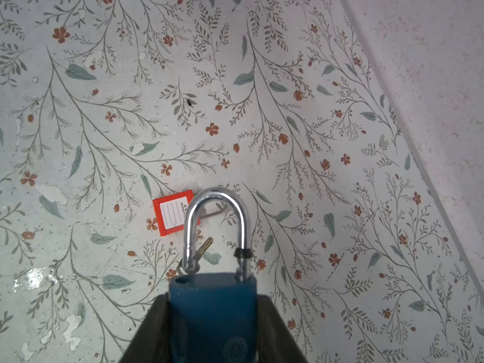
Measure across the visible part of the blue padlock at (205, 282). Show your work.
Physical span ~ 3.5 cm
Opposite edges: (170, 282), (256, 282)
Span in pixels = 256 - 170 = 86 px
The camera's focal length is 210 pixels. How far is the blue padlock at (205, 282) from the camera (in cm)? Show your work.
Depth = focal length * physical span / span in pixels = 210 * 3.5 / 86 = 8.5 cm
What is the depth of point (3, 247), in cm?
20.8
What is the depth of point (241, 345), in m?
0.08
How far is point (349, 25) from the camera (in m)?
0.38
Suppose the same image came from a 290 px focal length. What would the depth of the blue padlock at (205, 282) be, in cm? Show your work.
Depth = focal length * physical span / span in pixels = 290 * 3.5 / 86 = 11.8 cm
